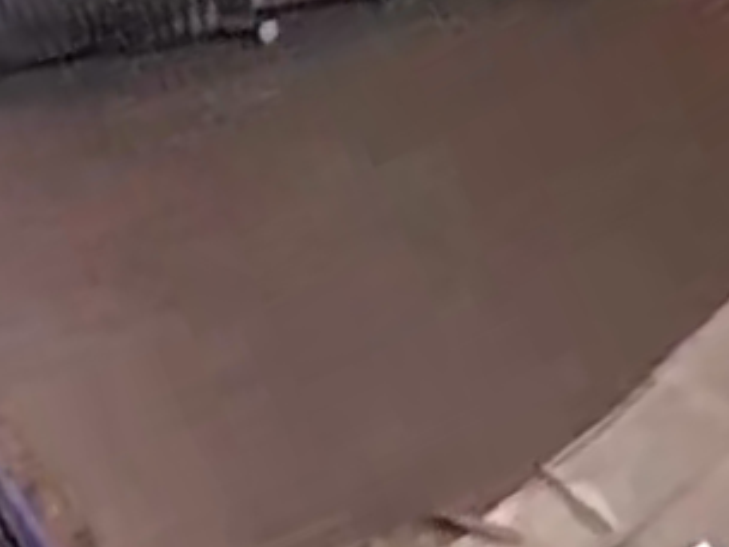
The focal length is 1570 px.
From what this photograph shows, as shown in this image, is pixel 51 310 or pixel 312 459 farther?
pixel 312 459

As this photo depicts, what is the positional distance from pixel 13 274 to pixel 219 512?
0.16 m

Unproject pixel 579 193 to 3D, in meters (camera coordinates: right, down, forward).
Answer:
(0.090, -0.034, 0.651)

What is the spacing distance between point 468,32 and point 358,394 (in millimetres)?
179

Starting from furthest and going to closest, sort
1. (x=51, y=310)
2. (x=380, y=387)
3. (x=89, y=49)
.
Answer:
(x=380, y=387)
(x=51, y=310)
(x=89, y=49)

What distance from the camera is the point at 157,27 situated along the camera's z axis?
0.56 meters

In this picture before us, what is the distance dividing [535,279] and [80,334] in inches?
7.53

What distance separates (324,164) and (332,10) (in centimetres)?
6.7

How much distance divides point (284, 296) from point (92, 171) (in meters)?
0.11

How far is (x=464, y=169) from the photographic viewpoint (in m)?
0.63

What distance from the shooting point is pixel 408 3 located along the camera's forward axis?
0.57m

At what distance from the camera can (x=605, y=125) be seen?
63.1 cm

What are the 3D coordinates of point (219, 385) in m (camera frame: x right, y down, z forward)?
(-0.060, 0.047, 0.666)

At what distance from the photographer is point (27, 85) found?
55.3 cm

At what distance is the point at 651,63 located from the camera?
0.62 meters

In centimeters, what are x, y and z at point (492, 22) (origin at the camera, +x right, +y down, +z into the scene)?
(4.8, -9.4, 58.8)

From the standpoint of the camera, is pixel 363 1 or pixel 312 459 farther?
pixel 312 459

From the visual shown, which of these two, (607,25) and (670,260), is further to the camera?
(670,260)

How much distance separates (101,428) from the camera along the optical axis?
26.00 inches

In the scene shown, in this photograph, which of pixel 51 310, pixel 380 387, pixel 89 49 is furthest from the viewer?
pixel 380 387

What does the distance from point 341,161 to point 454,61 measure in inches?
2.32

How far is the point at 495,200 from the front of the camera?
646mm

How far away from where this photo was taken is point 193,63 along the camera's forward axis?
22.31 inches
